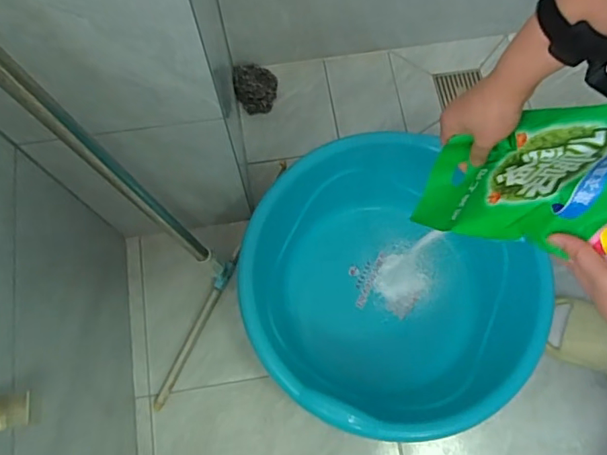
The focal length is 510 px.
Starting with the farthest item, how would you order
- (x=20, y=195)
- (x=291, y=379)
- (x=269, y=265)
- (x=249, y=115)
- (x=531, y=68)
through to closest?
(x=249, y=115), (x=269, y=265), (x=291, y=379), (x=20, y=195), (x=531, y=68)

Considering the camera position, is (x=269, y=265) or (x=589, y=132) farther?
(x=269, y=265)

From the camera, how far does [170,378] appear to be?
34.15 inches

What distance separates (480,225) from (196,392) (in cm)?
58.6

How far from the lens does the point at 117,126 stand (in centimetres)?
60.0

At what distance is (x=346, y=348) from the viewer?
0.893 m

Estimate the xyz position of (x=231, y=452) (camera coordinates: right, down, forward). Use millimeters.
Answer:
(-118, 369, 848)

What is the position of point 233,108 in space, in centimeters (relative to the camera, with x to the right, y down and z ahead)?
(-14.2, -24.1, 104.9)

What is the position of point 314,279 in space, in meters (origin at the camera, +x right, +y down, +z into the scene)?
(0.020, 0.094, 0.938)

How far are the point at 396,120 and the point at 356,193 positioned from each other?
0.234 metres

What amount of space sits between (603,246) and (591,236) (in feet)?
0.042

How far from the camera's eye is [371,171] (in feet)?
2.871

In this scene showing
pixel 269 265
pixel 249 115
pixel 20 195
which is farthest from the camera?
pixel 249 115

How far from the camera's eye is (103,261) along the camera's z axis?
0.871 m

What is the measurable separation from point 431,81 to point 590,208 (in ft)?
2.334

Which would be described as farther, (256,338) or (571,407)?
(571,407)

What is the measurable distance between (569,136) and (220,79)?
0.760m

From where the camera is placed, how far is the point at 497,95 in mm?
466

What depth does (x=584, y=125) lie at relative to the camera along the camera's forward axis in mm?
469

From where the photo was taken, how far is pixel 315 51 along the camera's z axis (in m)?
1.050

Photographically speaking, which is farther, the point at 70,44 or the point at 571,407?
the point at 571,407

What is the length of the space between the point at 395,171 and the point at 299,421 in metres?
0.455

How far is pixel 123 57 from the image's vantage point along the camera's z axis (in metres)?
0.491
